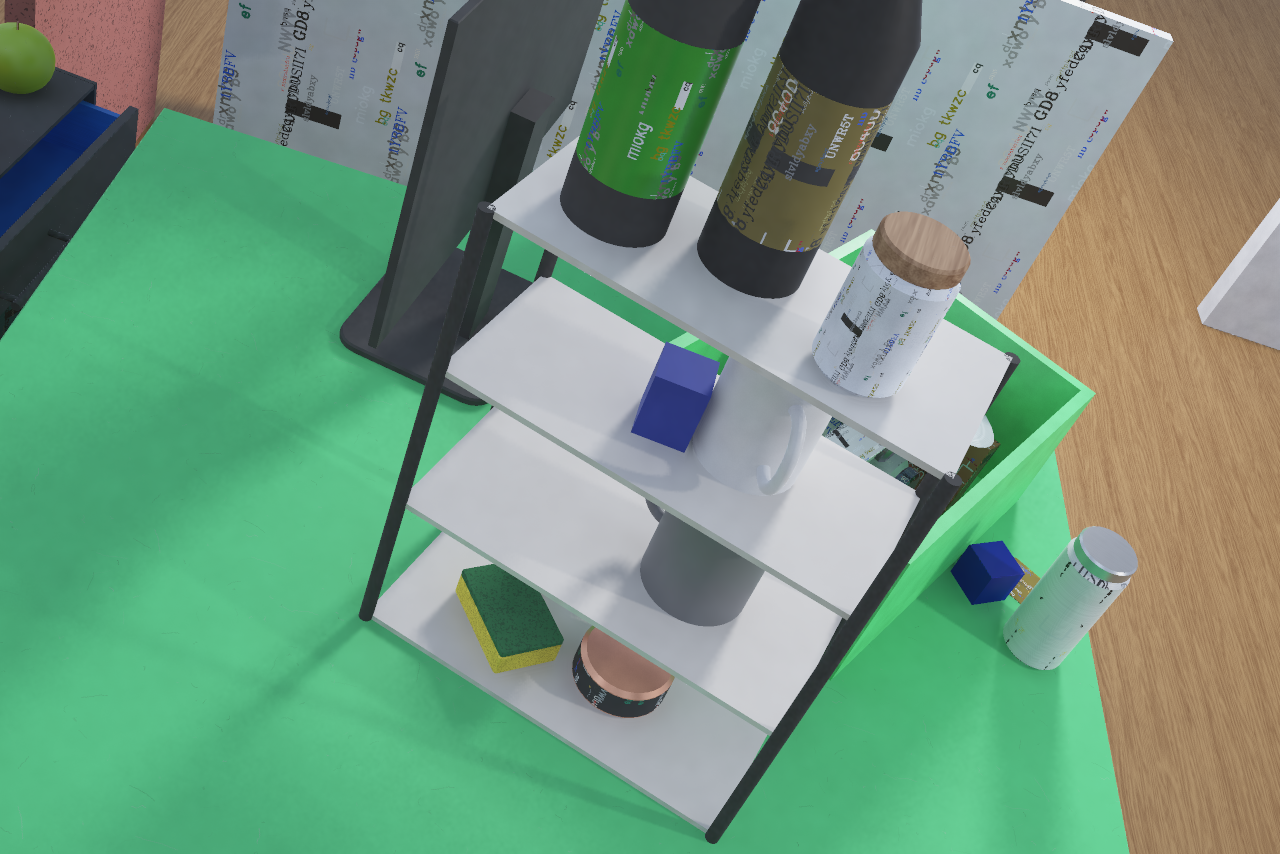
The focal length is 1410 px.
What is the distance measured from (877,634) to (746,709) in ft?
1.102

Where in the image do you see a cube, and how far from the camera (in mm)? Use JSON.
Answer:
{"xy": [987, 572], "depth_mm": 1410}

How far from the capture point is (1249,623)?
2.556 m

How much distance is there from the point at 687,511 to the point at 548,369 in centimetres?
15.4

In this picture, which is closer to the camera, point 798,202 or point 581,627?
point 798,202

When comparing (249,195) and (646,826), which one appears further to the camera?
(249,195)

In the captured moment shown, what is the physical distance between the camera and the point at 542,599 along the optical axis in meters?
1.216

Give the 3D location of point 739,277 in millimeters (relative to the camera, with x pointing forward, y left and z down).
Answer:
(923, -65, -98)

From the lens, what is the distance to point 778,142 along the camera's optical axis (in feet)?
2.825

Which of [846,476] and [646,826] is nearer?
[846,476]

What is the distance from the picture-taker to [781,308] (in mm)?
931

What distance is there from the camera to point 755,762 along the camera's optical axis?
3.498 ft

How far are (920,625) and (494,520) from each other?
496 millimetres

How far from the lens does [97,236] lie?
4.644 ft

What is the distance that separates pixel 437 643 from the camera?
118.6 centimetres

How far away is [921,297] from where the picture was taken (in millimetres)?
829

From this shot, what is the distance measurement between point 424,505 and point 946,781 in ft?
1.755

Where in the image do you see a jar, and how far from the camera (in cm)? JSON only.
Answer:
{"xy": [890, 304], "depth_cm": 83.5}

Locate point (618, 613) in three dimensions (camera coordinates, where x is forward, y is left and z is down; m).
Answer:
(1.081, 0.016, 0.143)
